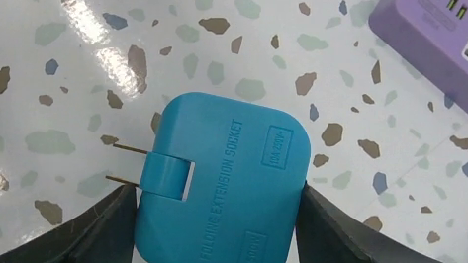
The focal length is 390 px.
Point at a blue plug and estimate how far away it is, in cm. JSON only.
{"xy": [224, 231], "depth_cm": 13.4}
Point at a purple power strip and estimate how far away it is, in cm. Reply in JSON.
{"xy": [425, 19], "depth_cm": 26.5}
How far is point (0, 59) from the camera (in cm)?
22.8
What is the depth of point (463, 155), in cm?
29.6
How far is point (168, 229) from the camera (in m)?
0.134
